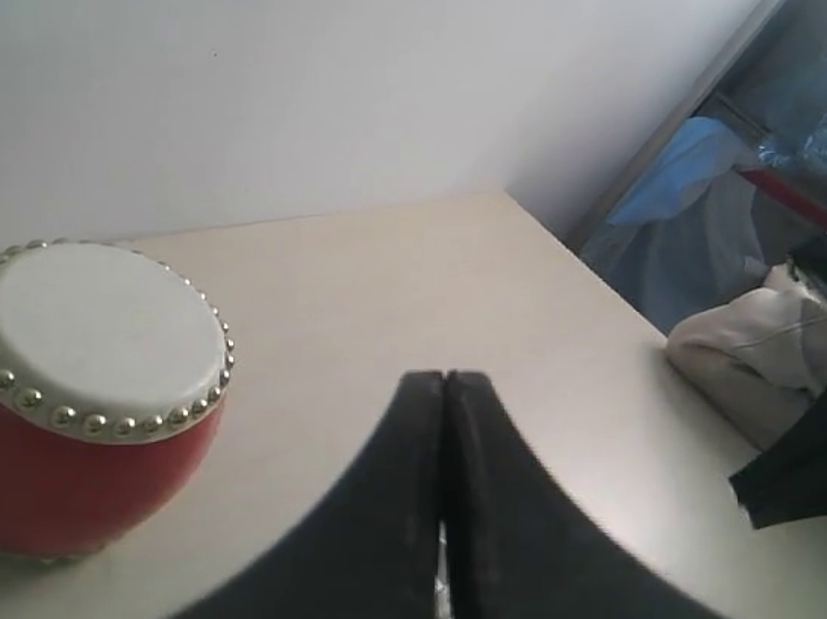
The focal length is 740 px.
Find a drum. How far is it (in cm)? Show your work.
Position in the image: (99, 367)
Edges: (97, 244), (97, 548)
Span in pixels = 548 − 244 = 304 px
Real span ≈ 14.6 cm
Distance from the camera = focal length × real span ÷ span in pixels = 740 × 14.6 ÷ 304 = 35.5 cm
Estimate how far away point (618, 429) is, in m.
0.758
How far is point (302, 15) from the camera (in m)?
0.542
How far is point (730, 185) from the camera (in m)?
2.079
